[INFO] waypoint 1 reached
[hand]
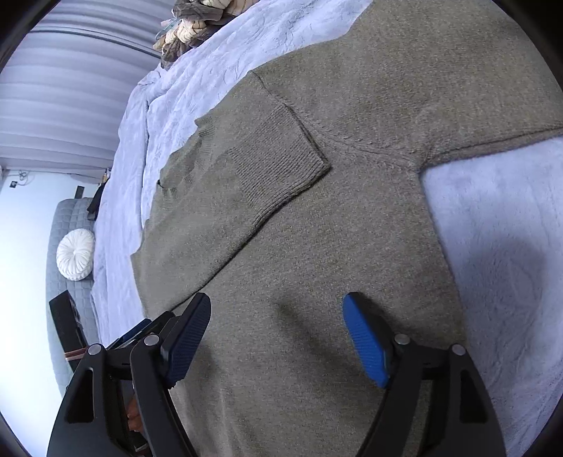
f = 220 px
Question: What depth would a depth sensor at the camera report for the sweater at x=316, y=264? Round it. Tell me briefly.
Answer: 6 inches or so.

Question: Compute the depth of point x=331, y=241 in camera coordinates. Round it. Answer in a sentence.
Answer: The depth is 5 inches.

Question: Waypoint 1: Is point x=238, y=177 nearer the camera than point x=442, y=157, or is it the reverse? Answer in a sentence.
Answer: Point x=442, y=157 is closer to the camera.

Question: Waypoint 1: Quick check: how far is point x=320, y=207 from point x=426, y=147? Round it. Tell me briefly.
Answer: About 3 inches apart.

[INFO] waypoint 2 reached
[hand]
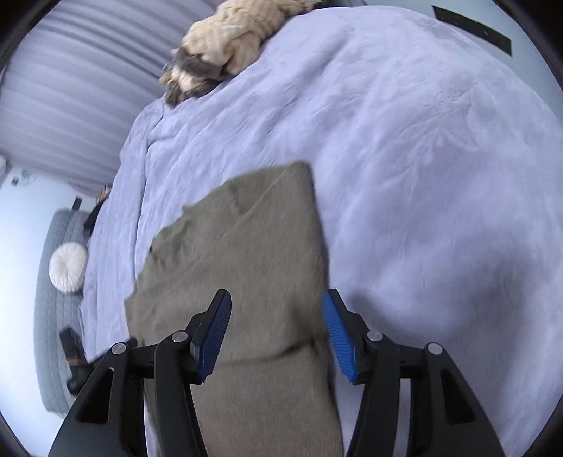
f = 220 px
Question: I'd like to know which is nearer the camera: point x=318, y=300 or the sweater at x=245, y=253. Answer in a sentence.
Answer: Point x=318, y=300 is nearer.

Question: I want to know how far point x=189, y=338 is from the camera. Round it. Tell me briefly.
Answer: Roughly 3 inches from the viewpoint.

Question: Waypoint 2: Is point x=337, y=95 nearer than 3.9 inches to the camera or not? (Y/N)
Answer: N.

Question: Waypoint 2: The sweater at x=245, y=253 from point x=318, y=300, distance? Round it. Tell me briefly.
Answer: Around 4 inches, point to point.

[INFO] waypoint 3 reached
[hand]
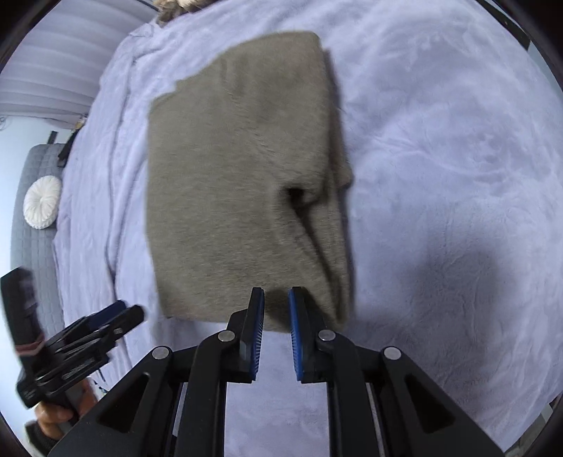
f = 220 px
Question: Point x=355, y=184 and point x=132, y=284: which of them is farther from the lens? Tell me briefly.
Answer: Farther: point x=132, y=284

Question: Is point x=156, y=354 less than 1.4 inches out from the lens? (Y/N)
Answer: N.

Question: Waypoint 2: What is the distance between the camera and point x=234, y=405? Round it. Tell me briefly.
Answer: 7 inches.

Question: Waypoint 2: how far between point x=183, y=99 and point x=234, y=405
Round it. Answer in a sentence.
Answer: It's about 30 inches.

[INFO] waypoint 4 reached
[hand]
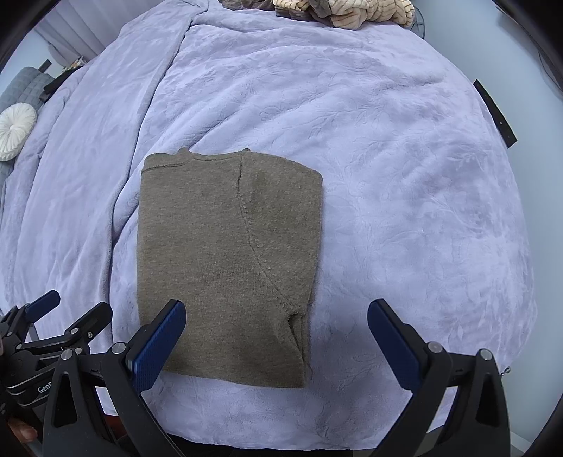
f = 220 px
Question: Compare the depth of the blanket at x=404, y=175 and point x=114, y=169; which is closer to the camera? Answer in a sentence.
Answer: That's the blanket at x=404, y=175.

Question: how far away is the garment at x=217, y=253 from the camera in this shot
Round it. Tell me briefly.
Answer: About 9 inches.

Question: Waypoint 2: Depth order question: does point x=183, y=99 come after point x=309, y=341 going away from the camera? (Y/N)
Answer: Y.

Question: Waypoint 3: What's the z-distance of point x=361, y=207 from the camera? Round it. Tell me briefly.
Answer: 5 inches.

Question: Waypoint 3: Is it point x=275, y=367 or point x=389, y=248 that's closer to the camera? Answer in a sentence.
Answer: Point x=389, y=248 is nearer the lens.

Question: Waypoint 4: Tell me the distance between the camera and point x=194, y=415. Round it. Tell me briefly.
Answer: About 8 inches.

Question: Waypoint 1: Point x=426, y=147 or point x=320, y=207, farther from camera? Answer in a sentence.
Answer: Point x=320, y=207 is more distant.

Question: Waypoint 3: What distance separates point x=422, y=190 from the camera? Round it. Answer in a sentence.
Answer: It's 4 inches away.

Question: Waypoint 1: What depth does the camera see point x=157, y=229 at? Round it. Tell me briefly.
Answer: 12 inches.

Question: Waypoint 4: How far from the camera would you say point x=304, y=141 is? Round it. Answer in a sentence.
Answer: The depth is 11 inches.

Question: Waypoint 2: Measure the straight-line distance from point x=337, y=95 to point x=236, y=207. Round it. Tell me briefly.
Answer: Estimated: 7 inches.

